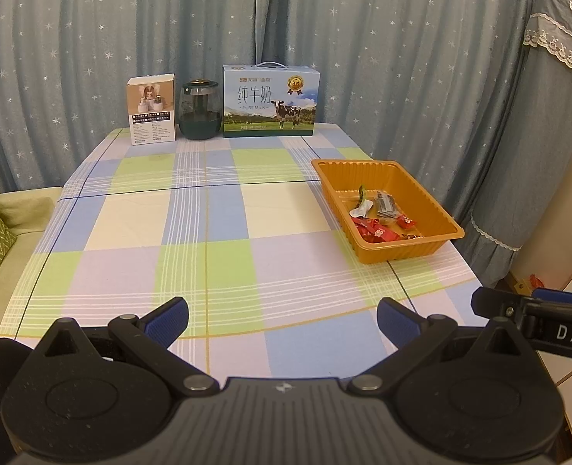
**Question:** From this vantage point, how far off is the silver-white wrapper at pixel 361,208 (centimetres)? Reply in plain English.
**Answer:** The distance from the camera to the silver-white wrapper at pixel 361,208 comes out to 53.7cm.

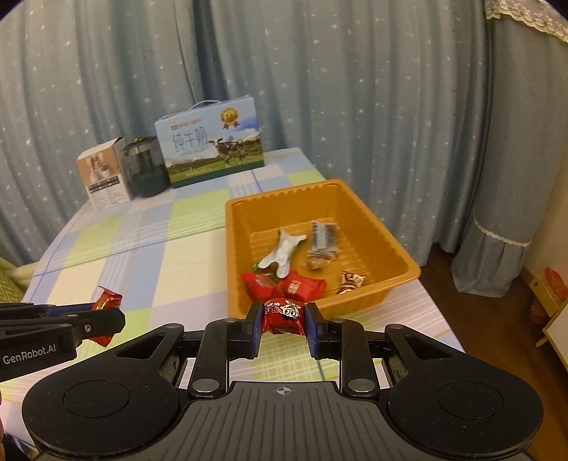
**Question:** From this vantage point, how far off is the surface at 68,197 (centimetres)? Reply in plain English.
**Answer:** The distance from the camera to the surface at 68,197 comes out to 83.8cm.

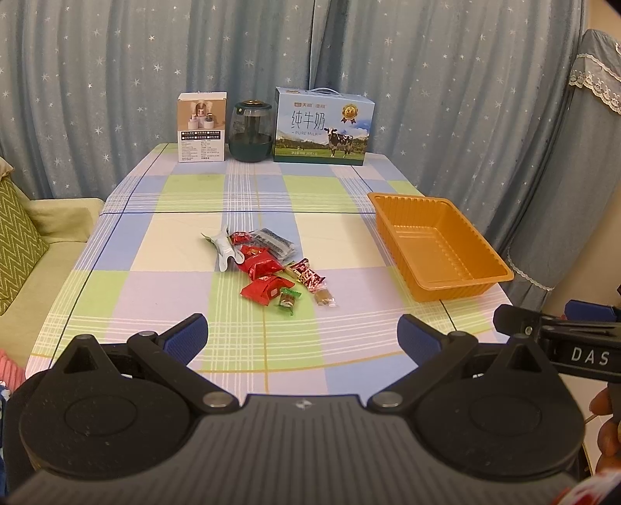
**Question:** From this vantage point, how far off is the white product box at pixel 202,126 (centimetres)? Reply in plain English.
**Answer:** The distance from the camera to the white product box at pixel 202,126 comes out to 71.0cm.

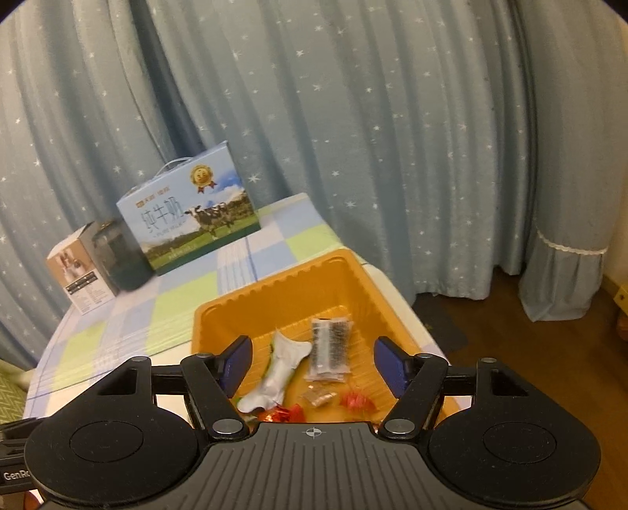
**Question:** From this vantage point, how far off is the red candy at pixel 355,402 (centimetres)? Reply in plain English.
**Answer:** The distance from the camera to the red candy at pixel 355,402 comes out to 25.6cm.

